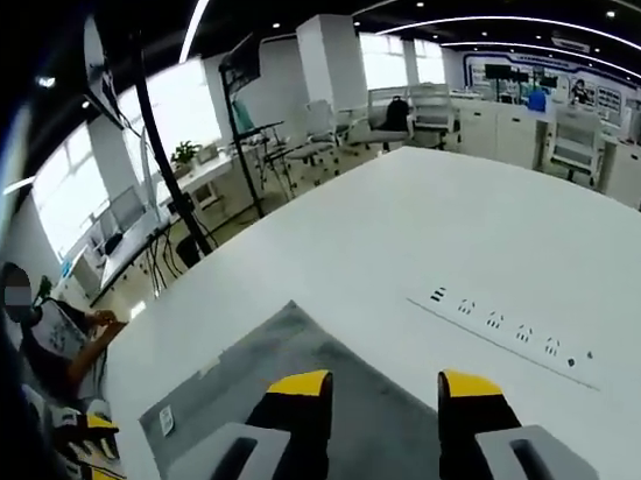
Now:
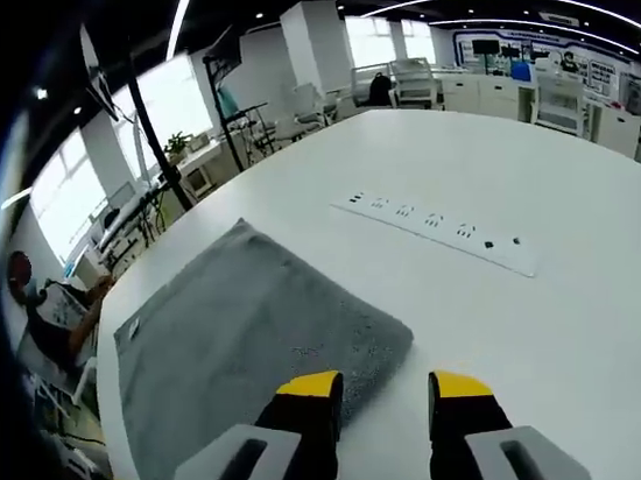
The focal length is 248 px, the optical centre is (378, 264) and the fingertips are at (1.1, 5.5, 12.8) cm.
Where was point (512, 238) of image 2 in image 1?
[585, 352]
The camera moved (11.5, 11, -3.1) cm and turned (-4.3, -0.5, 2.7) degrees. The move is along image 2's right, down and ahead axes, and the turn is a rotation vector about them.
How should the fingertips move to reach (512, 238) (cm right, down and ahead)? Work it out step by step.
In image 1: (585, 352)
Lens distortion: too large to triangulate
Estimated depth: about 24.8 cm
Right of the camera: about 15.0 cm
Down from the camera: about -2.9 cm
Offset = (right, down, depth) - fingertips = (15.0, -2.9, 24.8) - (1.1, 5.5, 12.8) = (13.9, -8.4, 12.0) cm
Between the fingers? no
